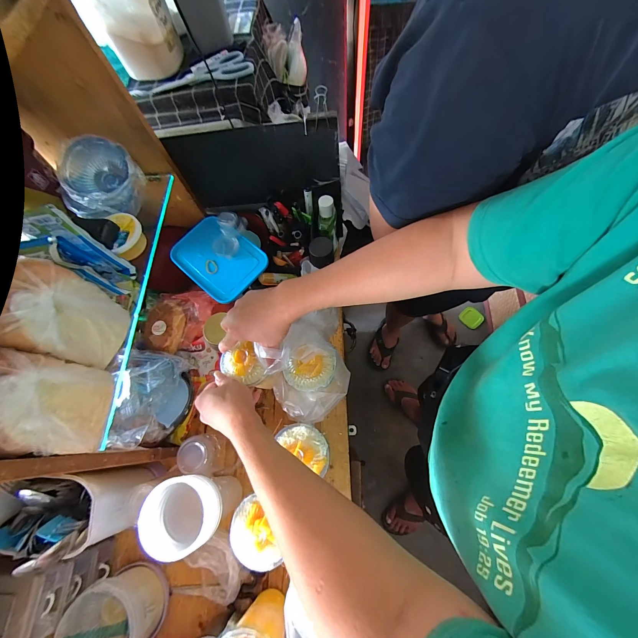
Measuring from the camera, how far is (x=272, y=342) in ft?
1.41

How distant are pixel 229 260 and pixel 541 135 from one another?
0.52 m

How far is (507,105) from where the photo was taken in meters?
0.25

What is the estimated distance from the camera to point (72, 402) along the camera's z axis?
30.7 centimetres

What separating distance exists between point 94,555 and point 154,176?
69.0 centimetres

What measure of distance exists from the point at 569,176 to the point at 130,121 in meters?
0.57

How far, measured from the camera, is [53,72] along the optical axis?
1.268 feet

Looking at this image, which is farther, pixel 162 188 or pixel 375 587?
pixel 162 188

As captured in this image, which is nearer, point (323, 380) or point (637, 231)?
point (637, 231)

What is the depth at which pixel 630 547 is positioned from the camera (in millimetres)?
153

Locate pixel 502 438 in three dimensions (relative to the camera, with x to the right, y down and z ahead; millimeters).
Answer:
(186, 121, 292)

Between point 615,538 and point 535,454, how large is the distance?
90mm

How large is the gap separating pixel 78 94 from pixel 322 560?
651 mm

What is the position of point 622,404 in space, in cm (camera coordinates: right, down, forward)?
(18.7, 5.3, 17.8)

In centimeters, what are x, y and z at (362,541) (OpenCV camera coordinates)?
(3.9, 19.9, 25.7)

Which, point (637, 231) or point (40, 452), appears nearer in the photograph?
point (637, 231)

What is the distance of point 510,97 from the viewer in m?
0.25

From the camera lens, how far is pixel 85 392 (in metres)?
0.32

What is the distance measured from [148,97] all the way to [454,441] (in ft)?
2.67

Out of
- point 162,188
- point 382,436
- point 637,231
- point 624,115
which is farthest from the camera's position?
point 382,436

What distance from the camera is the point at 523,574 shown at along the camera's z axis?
187mm

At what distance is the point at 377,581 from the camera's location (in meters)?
0.23

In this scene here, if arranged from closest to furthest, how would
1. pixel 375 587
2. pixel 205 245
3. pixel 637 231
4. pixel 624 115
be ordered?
pixel 637 231
pixel 375 587
pixel 624 115
pixel 205 245
